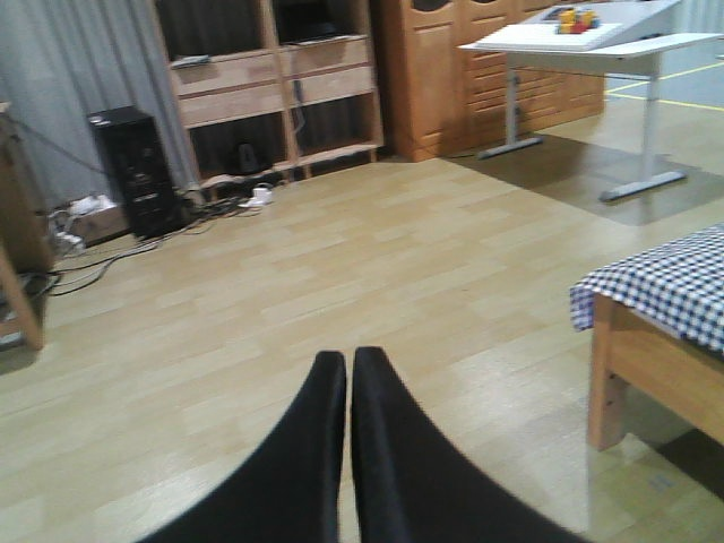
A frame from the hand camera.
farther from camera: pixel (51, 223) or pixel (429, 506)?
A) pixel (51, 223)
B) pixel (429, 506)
A
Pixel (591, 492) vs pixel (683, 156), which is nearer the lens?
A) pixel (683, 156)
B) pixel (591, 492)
B
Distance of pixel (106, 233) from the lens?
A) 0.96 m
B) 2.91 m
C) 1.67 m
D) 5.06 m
B
